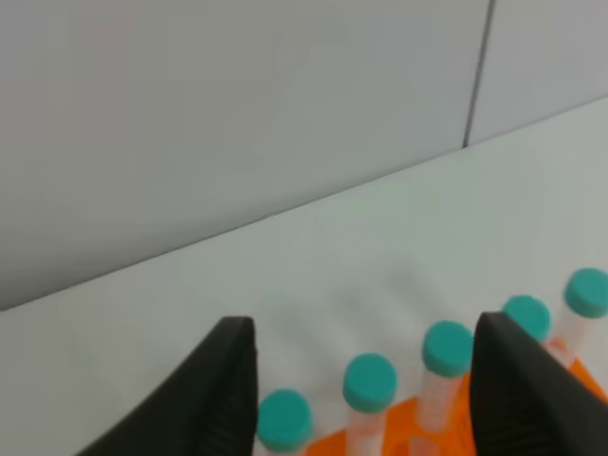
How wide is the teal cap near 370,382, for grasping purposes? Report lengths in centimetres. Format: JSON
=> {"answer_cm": 2.0}
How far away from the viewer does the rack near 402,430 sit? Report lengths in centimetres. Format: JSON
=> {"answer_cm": 30.0}
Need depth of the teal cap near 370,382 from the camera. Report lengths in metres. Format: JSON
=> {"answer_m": 0.242}
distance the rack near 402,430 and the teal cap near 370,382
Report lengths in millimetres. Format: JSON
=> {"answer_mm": 72}
